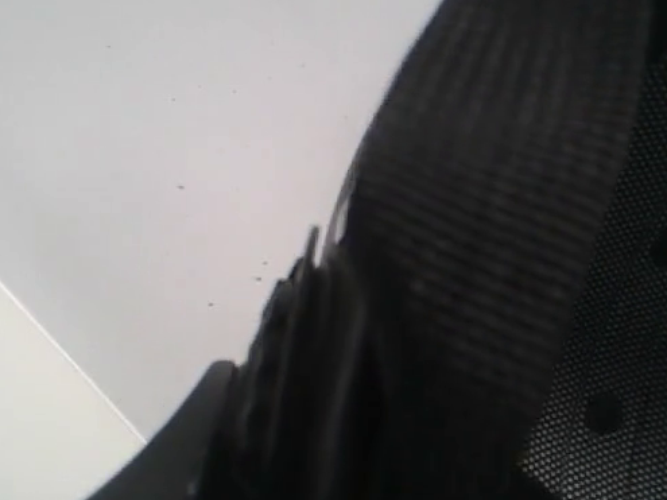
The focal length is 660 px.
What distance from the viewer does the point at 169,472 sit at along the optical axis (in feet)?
0.269

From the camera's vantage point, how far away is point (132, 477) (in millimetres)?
81

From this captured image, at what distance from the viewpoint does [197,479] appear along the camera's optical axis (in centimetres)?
8.0

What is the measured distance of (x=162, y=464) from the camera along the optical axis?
84 mm

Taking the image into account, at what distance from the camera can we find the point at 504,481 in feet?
0.259

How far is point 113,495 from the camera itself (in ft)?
0.252

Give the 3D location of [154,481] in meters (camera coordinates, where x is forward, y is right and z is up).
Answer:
(0.080, -0.021, -0.028)

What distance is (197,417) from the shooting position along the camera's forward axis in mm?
96

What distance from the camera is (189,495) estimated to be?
3.02 inches
